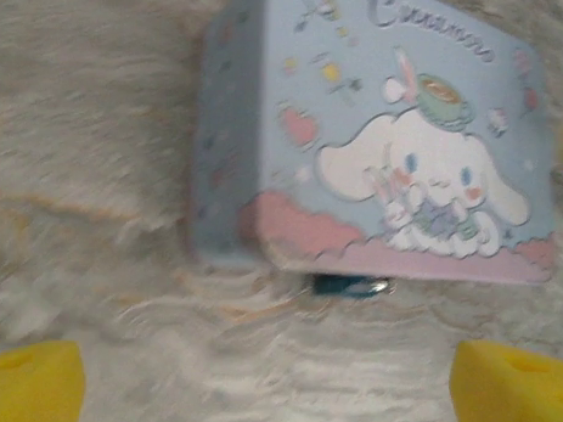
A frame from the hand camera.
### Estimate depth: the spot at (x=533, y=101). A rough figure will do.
approx. 25 centimetres

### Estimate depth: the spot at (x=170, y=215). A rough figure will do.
approx. 22 centimetres

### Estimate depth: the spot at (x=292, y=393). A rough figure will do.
approx. 24 centimetres

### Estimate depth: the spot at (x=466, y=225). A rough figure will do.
approx. 21 centimetres

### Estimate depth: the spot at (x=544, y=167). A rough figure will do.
approx. 25 centimetres

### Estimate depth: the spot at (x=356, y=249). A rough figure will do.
approx. 18 centimetres

